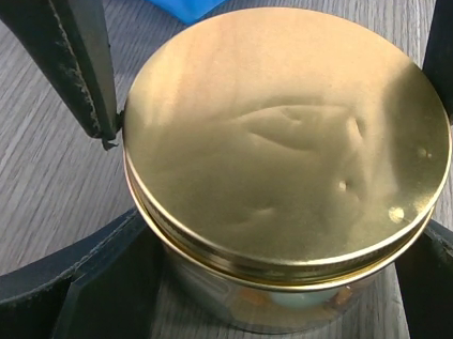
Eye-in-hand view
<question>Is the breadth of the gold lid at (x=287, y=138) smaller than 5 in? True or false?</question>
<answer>true</answer>
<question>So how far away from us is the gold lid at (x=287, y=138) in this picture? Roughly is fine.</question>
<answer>0.10 m</answer>
